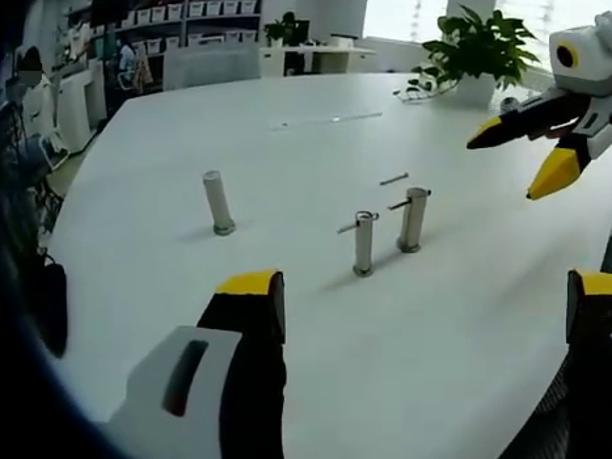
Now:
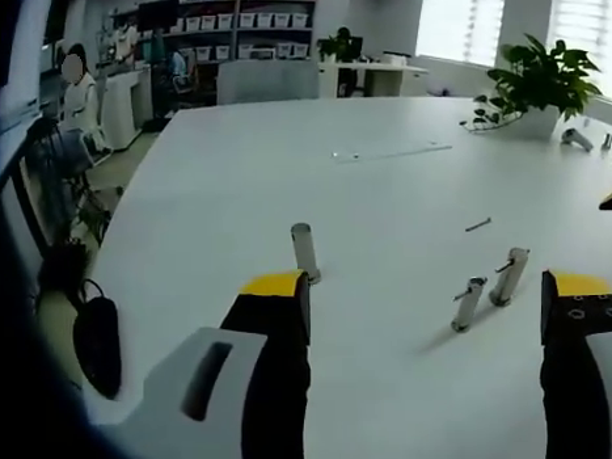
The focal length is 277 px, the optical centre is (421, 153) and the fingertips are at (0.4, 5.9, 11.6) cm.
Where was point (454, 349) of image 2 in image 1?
[357, 291]
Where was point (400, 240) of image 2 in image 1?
[314, 194]
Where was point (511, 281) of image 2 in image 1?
[414, 224]
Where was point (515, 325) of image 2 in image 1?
[423, 269]
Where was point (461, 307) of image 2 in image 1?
[358, 248]
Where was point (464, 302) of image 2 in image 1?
[357, 240]
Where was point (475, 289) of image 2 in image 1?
[363, 223]
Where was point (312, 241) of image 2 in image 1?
[222, 187]
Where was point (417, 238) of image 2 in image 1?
[331, 191]
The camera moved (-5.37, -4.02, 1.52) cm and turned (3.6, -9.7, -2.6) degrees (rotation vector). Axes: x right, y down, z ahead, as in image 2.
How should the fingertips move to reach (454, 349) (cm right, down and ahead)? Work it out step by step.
In image 1: (357, 291)
Lens distortion: too large to triangulate
Estimated depth ≈ 19.5 cm
Right of the camera ≈ 2.8 cm
Down from the camera ≈ 17.0 cm
From the fingertips = (right, down, depth) - fingertips = (2.8, 17.0, 19.5) - (0.4, 5.9, 11.6) = (2.4, 11.1, 7.9) cm
Between the fingers? no
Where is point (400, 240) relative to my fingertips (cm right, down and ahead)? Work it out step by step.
In image 1: (314, 194)
Lens distortion: too large to triangulate
Estimated depth ≈ 33.4 cm
Right of the camera ≈ -2.7 cm
Down from the camera ≈ 10.9 cm
From the fingertips = (right, down, depth) - fingertips = (-2.7, 10.9, 33.4) - (0.4, 5.9, 11.6) = (-3.1, 5.0, 21.8) cm
Between the fingers? no
